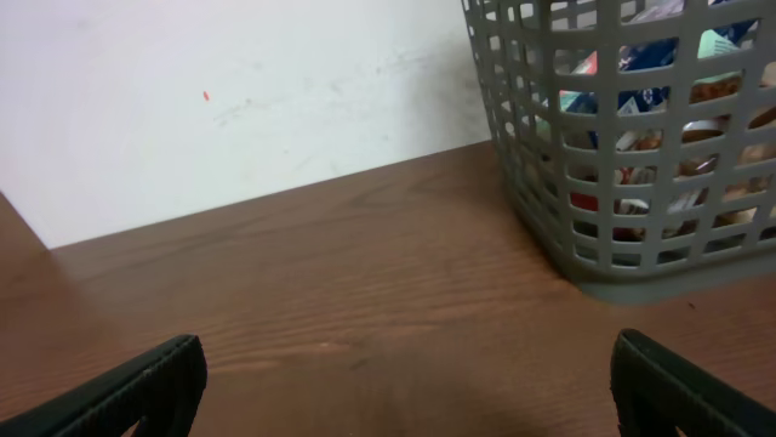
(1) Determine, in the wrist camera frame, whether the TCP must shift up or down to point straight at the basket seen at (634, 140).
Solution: up
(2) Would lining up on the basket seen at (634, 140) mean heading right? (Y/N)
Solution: Y
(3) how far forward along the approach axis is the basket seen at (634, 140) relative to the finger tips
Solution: 0.147 m
